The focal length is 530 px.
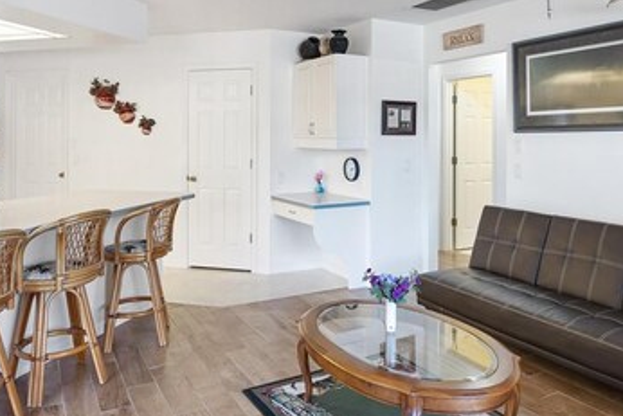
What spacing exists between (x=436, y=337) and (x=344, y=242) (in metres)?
2.26

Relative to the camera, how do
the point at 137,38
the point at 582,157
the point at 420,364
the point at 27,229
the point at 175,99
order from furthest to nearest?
the point at 175,99
the point at 137,38
the point at 582,157
the point at 27,229
the point at 420,364

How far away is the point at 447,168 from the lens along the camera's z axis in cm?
632

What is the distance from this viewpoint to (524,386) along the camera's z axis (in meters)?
3.05

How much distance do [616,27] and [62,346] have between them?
13.5ft

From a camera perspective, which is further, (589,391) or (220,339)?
(220,339)

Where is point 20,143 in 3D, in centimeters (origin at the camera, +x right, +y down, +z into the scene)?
(-318, -74, 594)

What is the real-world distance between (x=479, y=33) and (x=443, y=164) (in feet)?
7.29

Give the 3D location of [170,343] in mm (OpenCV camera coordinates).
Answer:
(-934, 879, 3707)

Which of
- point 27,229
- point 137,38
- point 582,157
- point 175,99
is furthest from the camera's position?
point 175,99

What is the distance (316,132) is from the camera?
16.3 ft

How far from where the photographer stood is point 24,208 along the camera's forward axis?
3.50 meters

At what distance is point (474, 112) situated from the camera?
629 centimetres

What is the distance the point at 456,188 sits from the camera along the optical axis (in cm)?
638

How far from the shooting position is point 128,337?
383 centimetres

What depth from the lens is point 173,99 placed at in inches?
219

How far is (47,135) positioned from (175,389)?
3915mm

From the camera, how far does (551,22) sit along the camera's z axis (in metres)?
3.66

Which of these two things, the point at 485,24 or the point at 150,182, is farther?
the point at 150,182

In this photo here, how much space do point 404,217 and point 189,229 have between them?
2.23m

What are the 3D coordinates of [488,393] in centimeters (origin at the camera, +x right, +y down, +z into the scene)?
(67, 69, 206)

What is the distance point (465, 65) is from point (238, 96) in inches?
97.2

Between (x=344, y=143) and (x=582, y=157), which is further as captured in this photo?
(x=344, y=143)
